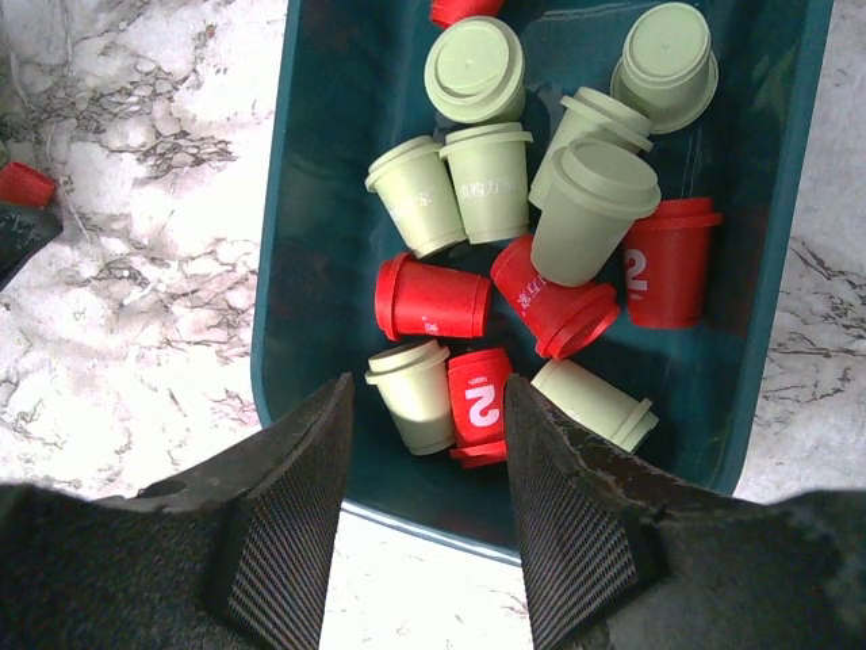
How far does the TCP still need to travel forward to reach the level of the dark teal plastic basket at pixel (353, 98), in centimetres? Leave out the unit. -> 13.1
To get my fingers lined up with the dark teal plastic basket, which way and how far do I move sideways, in centimetres? Leave out the unit. Count right as positive. -> -2.8
